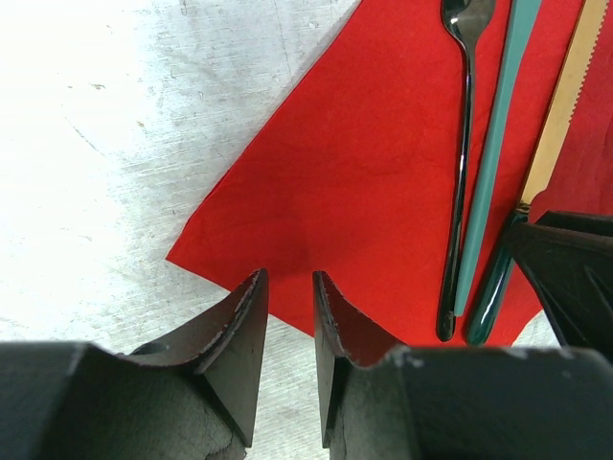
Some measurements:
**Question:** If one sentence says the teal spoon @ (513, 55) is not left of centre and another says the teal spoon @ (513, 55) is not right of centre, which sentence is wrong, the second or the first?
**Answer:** the second

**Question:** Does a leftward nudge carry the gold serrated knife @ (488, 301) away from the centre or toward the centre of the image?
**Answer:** toward the centre

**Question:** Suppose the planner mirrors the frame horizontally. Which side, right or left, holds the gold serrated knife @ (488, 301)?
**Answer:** left

